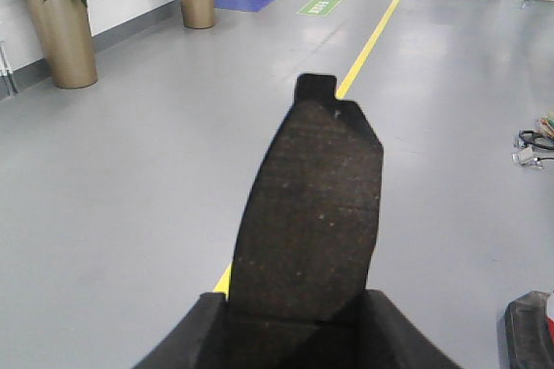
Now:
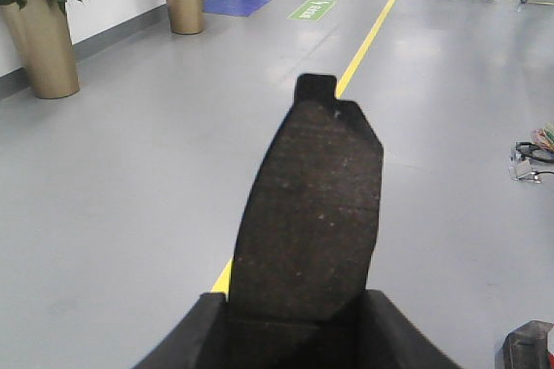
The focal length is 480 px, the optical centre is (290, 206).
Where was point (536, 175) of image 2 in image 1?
[539, 161]
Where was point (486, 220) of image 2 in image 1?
[489, 202]
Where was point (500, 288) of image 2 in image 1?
[503, 263]
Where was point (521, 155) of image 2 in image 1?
[524, 142]
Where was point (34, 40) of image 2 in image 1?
[56, 32]
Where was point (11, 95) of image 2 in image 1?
[33, 85]
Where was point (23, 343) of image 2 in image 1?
[58, 307]
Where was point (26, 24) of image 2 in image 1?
[49, 16]
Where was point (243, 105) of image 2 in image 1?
[256, 95]
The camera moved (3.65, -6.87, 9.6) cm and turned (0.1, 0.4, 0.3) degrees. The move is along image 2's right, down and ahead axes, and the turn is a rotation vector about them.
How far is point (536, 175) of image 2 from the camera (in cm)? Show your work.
In image 1: (539, 161)
Lens distortion: small
Without the rotation = (539, 161) rotated by (-0.1, -0.4, -0.3) degrees = (534, 161)
Disparity in y = 161 - 175 = -14 px
Pixels from centre = 161 - 206 = -45 px
Depth = (focal length * move down - pixels from centre * move ahead) / disparity = (480 * (-6.87) - (-45) * 9.6) / (-14) = (-3297.6 - (-432)) / (-14) = -2865.6 / (-14) = 204.7 cm
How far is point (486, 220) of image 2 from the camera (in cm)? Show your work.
In image 1: (489, 202)
Lens distortion: small
Without the rotation = (489, 202) rotated by (-0.1, -0.4, -0.3) degrees = (485, 202)
Disparity in y = 202 - 220 = -18 px
Pixels from centre = 202 - 206 = -4 px
Depth = (focal length * move down - pixels from centre * move ahead) / disparity = (480 * (-6.87) - (-4) * 9.6) / (-18) = (-3297.6 - (-38.4)) / (-18) = -3259.2 / (-18) = 181.1 cm
